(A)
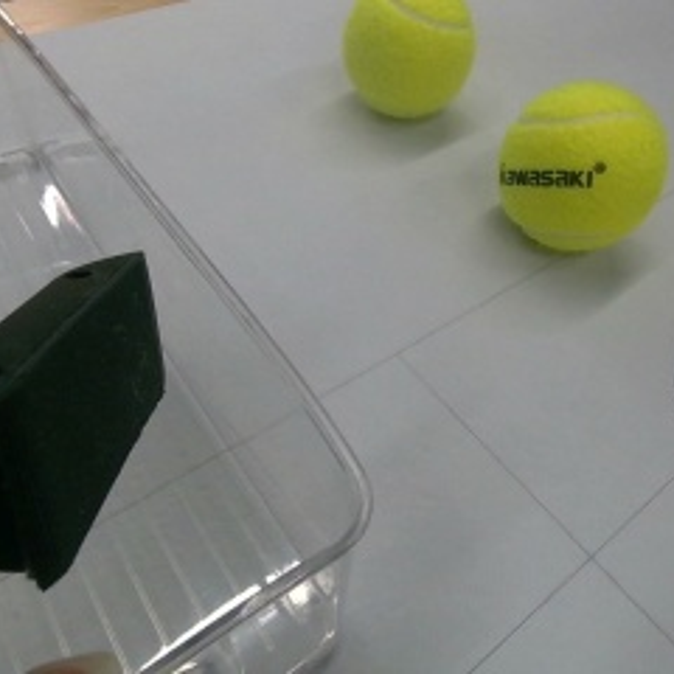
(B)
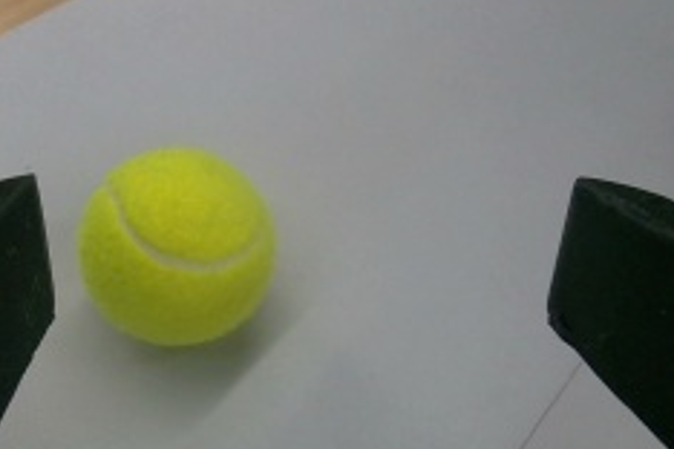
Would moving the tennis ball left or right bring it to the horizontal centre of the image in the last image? right
